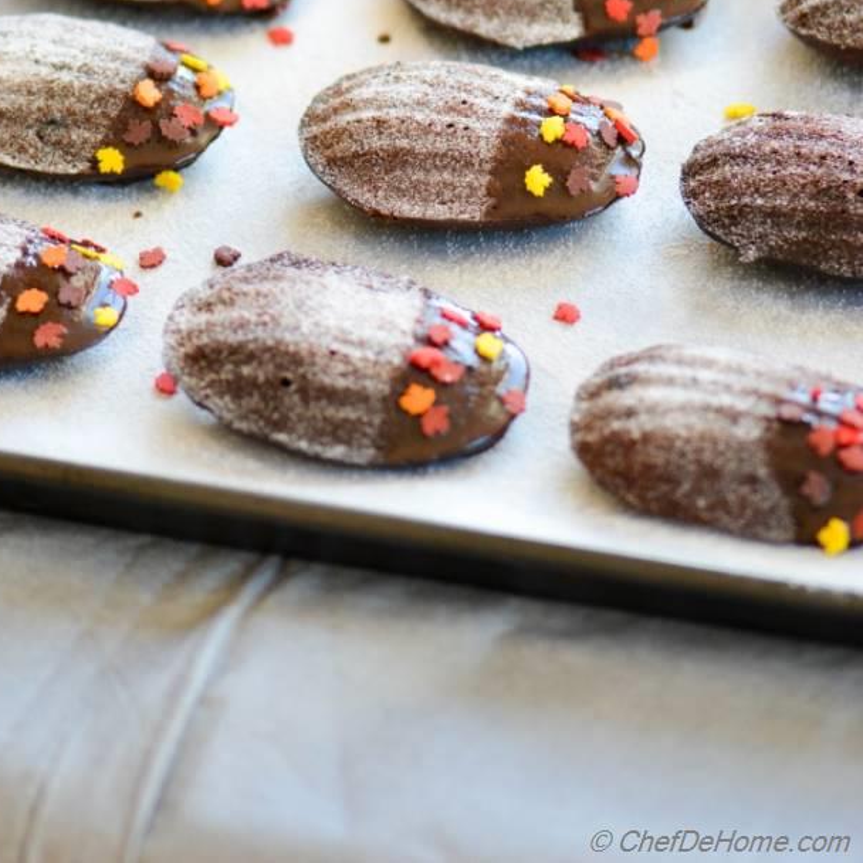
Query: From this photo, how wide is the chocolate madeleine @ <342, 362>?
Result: roughly 40 millimetres
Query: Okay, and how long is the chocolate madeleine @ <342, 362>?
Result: roughly 77 millimetres
